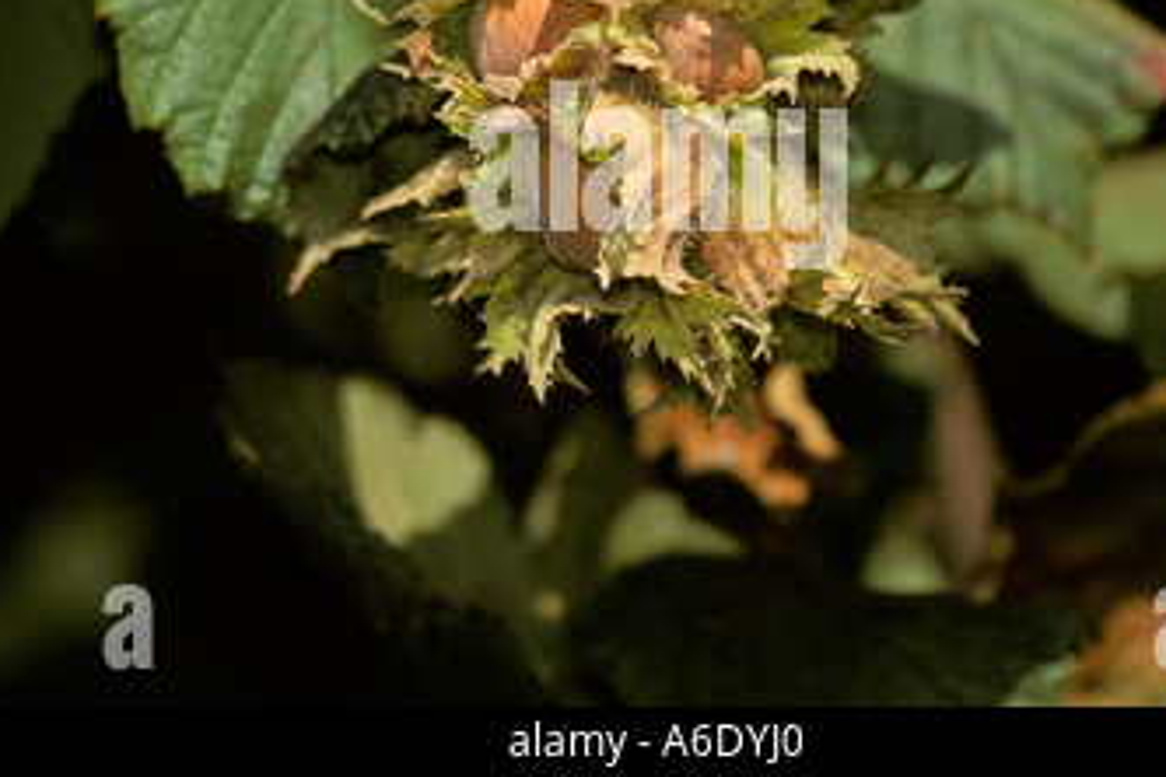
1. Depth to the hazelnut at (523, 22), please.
Close to 323 mm.
